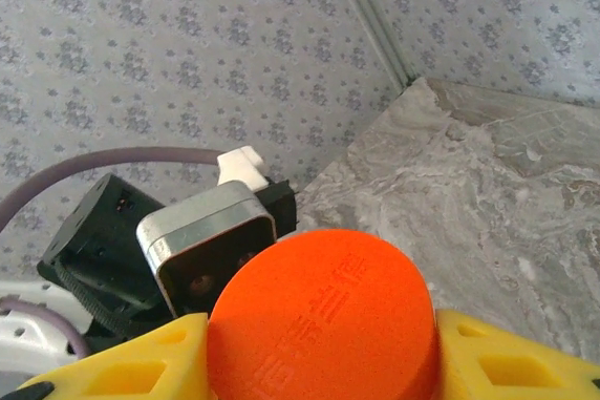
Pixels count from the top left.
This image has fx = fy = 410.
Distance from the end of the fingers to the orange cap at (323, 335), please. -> Close to 0.5 in.
